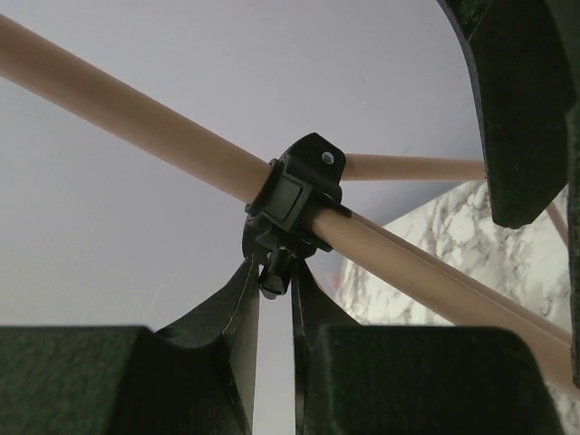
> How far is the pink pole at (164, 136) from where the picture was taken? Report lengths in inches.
Looks like 5.2 in.
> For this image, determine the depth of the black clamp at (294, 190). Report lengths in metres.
Maybe 0.126 m.
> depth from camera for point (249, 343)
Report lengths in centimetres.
The camera is 9.8 cm from point (249, 343).
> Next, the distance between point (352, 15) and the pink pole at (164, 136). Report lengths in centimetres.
Around 34.5 cm, point to point.
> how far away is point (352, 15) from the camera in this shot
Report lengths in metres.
Maybe 0.391 m.
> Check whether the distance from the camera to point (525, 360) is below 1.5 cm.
no
